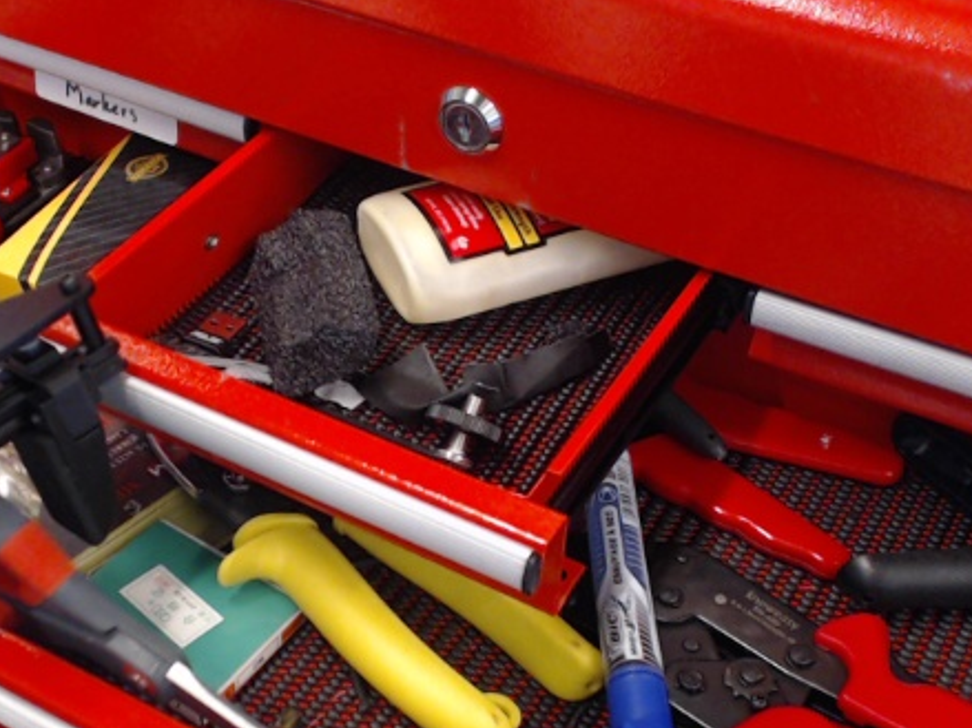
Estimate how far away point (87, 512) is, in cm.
36.8
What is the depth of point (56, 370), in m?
0.35
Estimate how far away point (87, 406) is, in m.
0.36
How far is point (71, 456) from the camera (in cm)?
35.8
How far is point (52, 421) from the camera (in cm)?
35.0
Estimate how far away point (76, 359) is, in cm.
36.5
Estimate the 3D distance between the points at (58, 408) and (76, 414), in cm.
0.6
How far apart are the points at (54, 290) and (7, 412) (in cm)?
3.5
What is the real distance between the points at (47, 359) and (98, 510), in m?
0.04
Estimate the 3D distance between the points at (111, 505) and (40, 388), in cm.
4.1
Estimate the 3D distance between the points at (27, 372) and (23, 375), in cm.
0.3
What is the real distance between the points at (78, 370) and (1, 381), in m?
0.02
